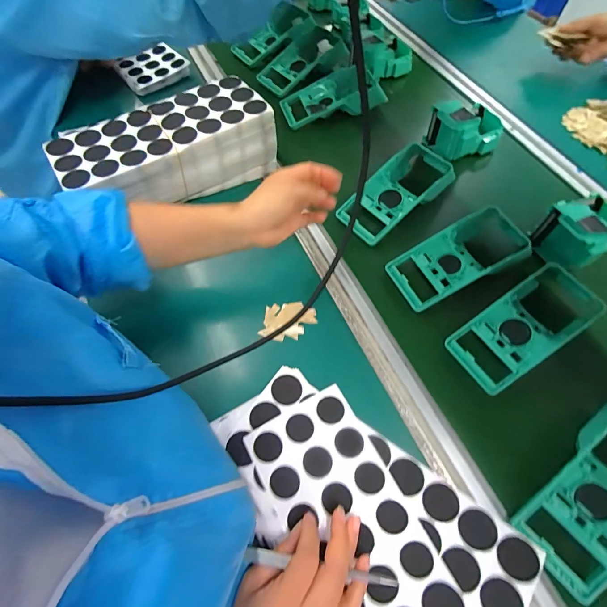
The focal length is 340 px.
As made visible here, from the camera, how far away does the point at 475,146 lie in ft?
1.896

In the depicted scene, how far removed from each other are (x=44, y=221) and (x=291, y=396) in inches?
11.62

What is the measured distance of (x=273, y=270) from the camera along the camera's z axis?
500 millimetres

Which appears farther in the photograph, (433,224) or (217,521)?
(433,224)

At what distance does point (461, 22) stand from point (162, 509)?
3.516 feet

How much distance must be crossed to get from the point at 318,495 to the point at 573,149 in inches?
27.83

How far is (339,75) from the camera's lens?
2.125 feet

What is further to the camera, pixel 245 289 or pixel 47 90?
pixel 47 90

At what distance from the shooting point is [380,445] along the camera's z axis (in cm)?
35.8

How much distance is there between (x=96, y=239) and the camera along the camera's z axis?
0.338m

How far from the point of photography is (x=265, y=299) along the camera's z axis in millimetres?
487

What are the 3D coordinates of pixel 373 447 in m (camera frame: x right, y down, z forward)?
(0.072, 0.149, 0.356)

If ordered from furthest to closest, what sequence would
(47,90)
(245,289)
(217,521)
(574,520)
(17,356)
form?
1. (47,90)
2. (245,289)
3. (574,520)
4. (217,521)
5. (17,356)

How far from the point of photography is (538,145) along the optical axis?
610mm

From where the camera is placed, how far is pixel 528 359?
406 mm

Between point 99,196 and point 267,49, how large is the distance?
23.99 inches

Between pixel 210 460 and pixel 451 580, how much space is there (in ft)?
0.782

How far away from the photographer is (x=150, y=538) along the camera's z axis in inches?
8.52

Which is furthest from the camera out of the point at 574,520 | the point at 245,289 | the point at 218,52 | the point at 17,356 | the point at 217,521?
the point at 218,52

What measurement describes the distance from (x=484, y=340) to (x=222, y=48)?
0.799 m

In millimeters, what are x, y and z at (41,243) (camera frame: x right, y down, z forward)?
(-215, -49, 283)

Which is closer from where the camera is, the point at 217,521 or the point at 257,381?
the point at 217,521

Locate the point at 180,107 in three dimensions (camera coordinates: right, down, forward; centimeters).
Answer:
(-18.0, -28.7, 50.5)
